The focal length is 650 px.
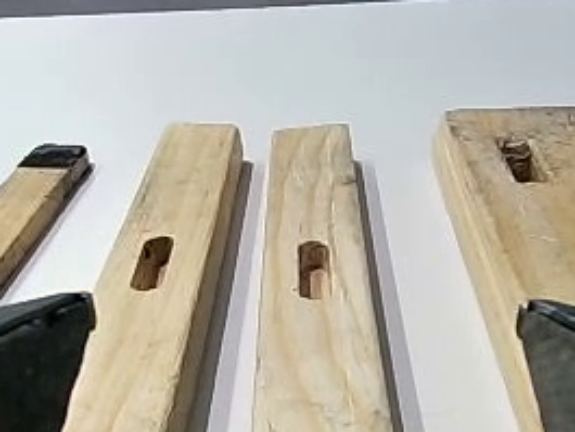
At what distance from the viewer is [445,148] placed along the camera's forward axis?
0.916ft

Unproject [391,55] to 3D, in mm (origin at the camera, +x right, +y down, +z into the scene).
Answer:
(66, -100, 421)

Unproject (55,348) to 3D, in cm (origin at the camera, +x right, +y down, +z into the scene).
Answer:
(-3.0, 1.8, 8.7)

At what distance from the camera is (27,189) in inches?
11.15

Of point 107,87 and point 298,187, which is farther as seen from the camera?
point 107,87

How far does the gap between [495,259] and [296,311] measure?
2.64 inches

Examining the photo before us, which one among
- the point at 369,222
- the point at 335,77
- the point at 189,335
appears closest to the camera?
the point at 189,335

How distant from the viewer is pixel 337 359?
17.8cm

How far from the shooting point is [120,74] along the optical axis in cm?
41.6

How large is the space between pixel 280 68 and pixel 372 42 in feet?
0.229

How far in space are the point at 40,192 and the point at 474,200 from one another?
17.6cm

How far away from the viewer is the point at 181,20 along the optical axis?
49.3cm

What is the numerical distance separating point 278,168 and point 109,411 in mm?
135

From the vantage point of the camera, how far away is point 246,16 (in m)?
0.495

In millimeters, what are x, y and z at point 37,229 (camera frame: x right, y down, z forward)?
(-100, 6, 270)

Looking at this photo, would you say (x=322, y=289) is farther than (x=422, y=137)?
No

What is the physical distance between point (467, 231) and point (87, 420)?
0.474ft

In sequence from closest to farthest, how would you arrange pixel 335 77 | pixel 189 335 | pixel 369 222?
1. pixel 189 335
2. pixel 369 222
3. pixel 335 77

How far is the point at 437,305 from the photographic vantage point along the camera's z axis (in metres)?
0.225

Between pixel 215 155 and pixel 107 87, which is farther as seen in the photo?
pixel 107 87

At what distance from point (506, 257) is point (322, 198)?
7.5 cm

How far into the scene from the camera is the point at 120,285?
0.682ft

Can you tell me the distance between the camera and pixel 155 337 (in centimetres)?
18.6
